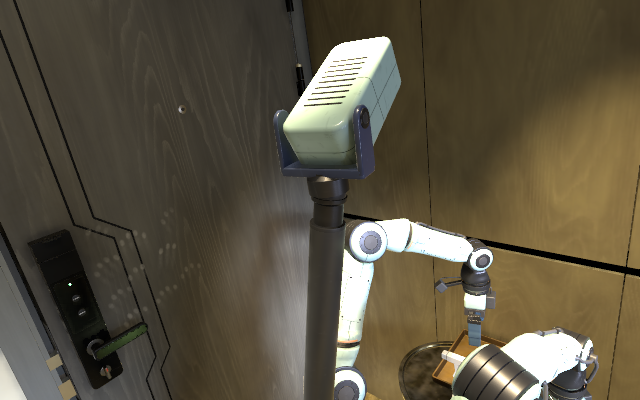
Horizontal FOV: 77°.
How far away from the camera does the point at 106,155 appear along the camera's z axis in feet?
3.312

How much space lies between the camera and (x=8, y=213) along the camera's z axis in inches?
34.45

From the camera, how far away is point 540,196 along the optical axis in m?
1.130

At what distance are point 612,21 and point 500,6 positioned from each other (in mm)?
253

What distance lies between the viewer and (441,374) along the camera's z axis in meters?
1.316

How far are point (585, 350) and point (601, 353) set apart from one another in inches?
24.05

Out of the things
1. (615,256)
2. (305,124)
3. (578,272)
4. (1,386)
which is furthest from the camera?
(578,272)

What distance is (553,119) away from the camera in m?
1.042

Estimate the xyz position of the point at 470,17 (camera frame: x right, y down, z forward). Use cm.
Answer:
(40.8, -49.5, 108.7)

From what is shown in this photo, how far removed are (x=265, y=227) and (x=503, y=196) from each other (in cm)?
79.1

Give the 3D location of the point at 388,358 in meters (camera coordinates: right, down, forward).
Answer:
(0.309, 0.714, 1.806)

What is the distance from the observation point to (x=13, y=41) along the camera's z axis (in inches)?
33.21

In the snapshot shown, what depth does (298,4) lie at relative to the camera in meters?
1.424

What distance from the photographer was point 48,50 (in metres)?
0.891

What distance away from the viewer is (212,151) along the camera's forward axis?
4.057ft

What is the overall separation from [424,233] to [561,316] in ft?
2.064

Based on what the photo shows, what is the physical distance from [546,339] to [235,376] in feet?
3.667

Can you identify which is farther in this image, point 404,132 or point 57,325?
point 404,132

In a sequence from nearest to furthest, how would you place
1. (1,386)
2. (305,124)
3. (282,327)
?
(305,124), (1,386), (282,327)

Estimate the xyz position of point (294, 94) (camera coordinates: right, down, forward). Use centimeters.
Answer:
(-9.3, -38.5, 146.2)

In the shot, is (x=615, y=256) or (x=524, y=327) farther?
(x=524, y=327)

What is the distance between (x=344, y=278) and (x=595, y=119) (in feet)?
2.394

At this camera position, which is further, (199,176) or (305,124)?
(199,176)
